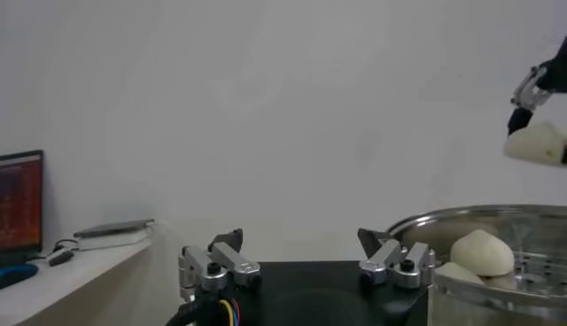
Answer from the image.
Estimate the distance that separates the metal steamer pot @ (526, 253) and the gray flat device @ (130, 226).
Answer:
roughly 73.1 cm
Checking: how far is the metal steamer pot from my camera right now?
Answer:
roughly 42.5 cm
